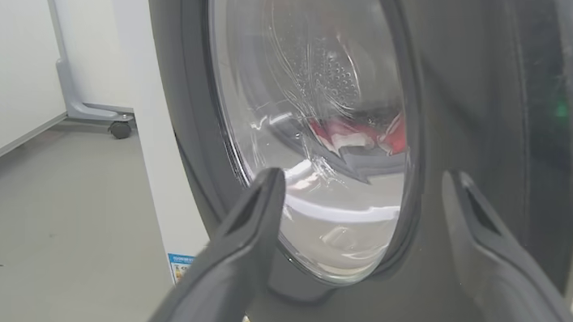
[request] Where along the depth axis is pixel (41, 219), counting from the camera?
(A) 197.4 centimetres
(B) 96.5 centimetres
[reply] (B)
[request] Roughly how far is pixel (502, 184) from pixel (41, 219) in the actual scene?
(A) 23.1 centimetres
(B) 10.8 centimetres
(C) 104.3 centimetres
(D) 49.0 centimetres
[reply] (C)
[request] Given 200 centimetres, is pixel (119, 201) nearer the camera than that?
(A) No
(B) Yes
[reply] (B)
